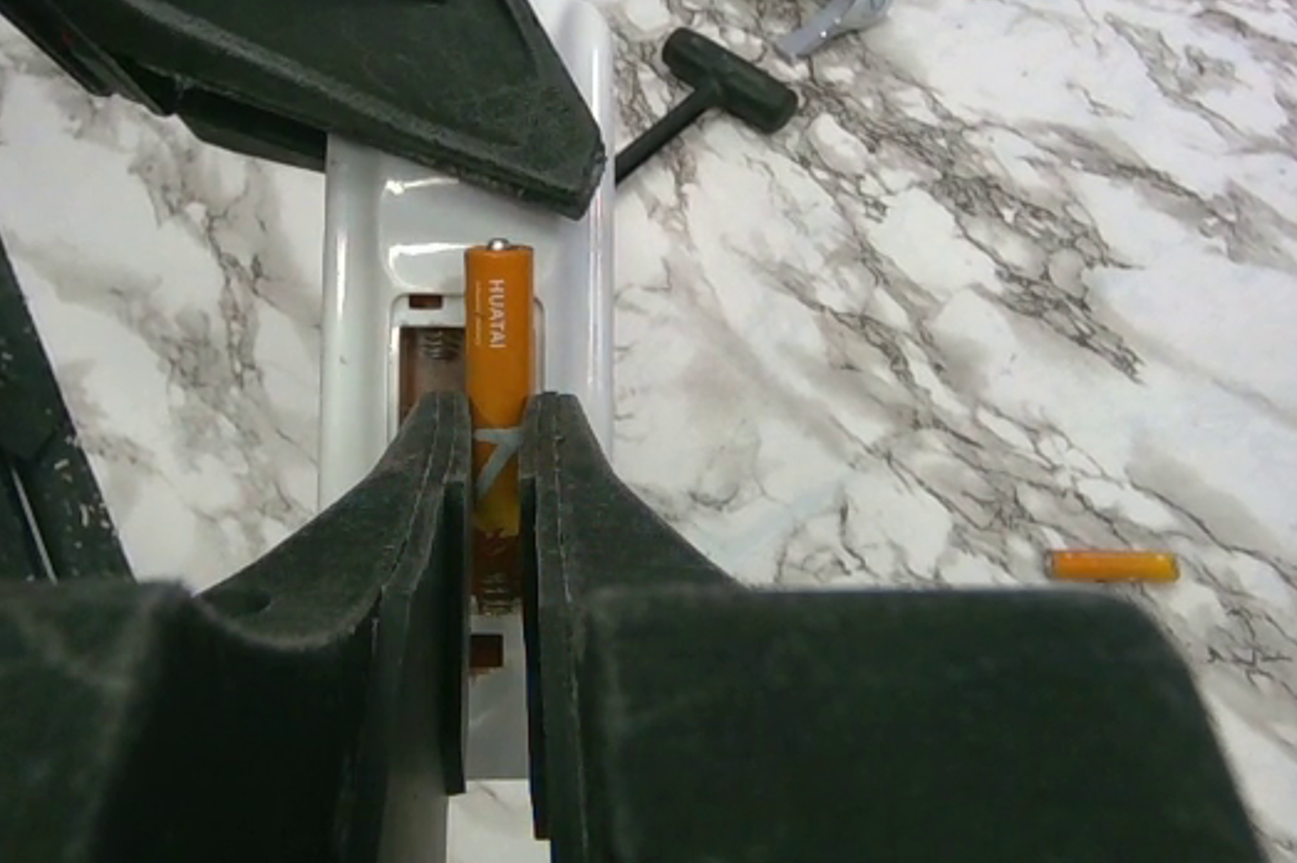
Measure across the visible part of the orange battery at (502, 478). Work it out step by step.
Physical size ≈ 5.3 cm
Edges: (497, 241), (505, 608)
Apparent size = √((505 − 497)² + (608 − 241)²) = 367 px
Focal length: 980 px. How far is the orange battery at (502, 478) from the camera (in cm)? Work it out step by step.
Depth = focal length × physical size ÷ apparent size = 980 × 5.3 ÷ 367 = 14.2 cm
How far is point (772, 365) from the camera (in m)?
0.41
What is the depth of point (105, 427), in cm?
41.8
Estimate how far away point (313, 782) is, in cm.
5.2
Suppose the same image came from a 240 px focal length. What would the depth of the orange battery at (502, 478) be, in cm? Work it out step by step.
Depth = focal length × physical size ÷ apparent size = 240 × 5.3 ÷ 367 = 3.5 cm
